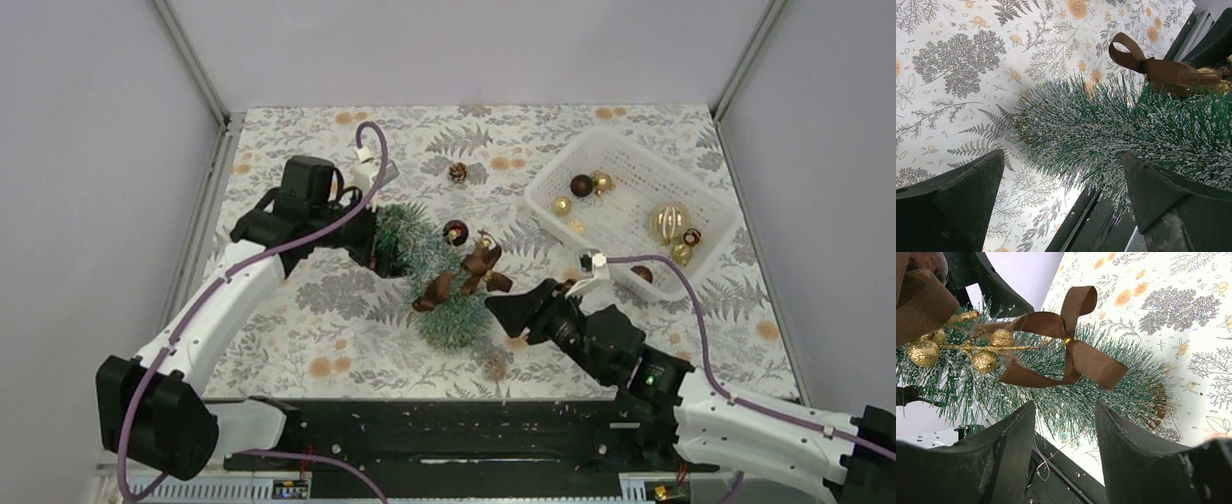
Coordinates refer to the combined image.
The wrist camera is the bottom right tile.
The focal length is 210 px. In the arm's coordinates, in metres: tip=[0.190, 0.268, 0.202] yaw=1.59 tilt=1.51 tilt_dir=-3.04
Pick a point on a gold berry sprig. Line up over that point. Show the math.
Gold berry sprig: at (982, 352)
Spot straight below the gripper: (1063, 406)
Gap right in the picture: about 0.002 m
Gap up in the picture: about 0.013 m
Picture right, in the arm's axes = (cos(yaw), sin(yaw)) = (cos(1.59), sin(1.59)) = (-0.019, 1.000)
Picture up, in the arm's axes = (-sin(yaw), cos(yaw)) = (-1.000, -0.019)
Move = gap right * picture right + gap up * picture up = 0.002 * (-0.019, 1.000) + 0.013 * (-1.000, -0.019) = (-0.013, 0.002) m
New position = tip + move = (0.190, 0.268) + (-0.013, 0.002) = (0.177, 0.270) m
Distance to move = sqrt((-0.013)^2 + 0.002^2) = 0.013 m
Lined up to begin with (within 0.02 m)? 0.013 < 0.02, so yes
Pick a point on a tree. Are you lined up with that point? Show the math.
Tree: at (1106, 396)
Spot straight below the gripper: (1063, 406)
Gap right in the picture: about -0.010 m (measured parallel to the ground, though from here the point appears right of the landing spot)
Gap up in the picture: about 0.037 m
Picture right, in the arm's axes = (cos(yaw), sin(yaw)) = (cos(1.59), sin(1.59)) = (-0.019, 1.000)
Picture up, in the arm's axes = (-sin(yaw), cos(yaw)) = (-1.000, -0.019)
Move = gap right * picture right + gap up * picture up = -0.010 * (-0.019, 1.000) + 0.037 * (-1.000, -0.019) = (-0.037, -0.011) m
New position = tip + move = (0.190, 0.268) + (-0.037, -0.011) = (0.153, 0.257) m
Distance to move = sqrt((-0.037)^2 + (-0.011)^2) = 0.039 m
Lined up (within 0.02 m)? 0.039 >= 0.02, so no
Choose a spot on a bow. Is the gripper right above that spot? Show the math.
Bow: at (1072, 352)
Spot straight below the gripper: (1063, 406)
Gap right in the picture: about 0.023 m
Gap up in the picture: about 0.030 m
Picture right, in the arm's axes = (cos(yaw), sin(yaw)) = (cos(1.59), sin(1.59)) = (-0.019, 1.000)
Picture up, in the arm's axes = (-sin(yaw), cos(yaw)) = (-1.000, -0.019)
Move = gap right * picture right + gap up * picture up = 0.023 * (-0.019, 1.000) + 0.030 * (-1.000, -0.019) = (-0.030, 0.022) m
New position = tip + move = (0.190, 0.268) + (-0.030, 0.022) = (0.160, 0.290) m
Distance to move = sqrt((-0.030)^2 + 0.022^2) = 0.037 m
Lined up (within 0.02 m)? 0.037 >= 0.02, so no
